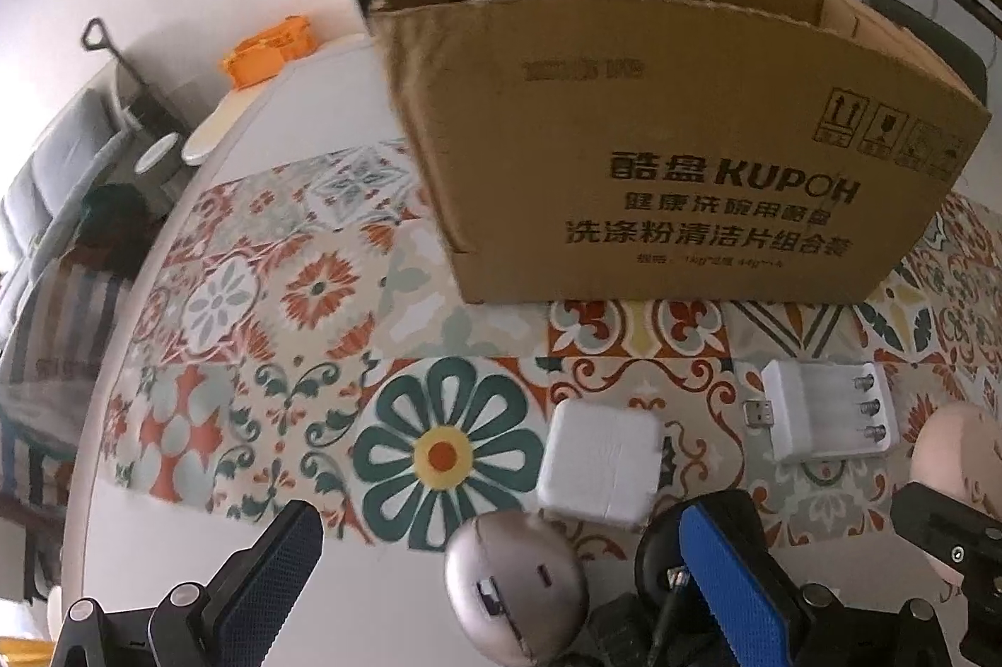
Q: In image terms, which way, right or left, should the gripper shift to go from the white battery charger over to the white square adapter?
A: left
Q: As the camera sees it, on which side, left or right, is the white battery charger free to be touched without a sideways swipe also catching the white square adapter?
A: right
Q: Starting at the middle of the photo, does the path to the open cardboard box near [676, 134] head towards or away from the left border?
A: away from
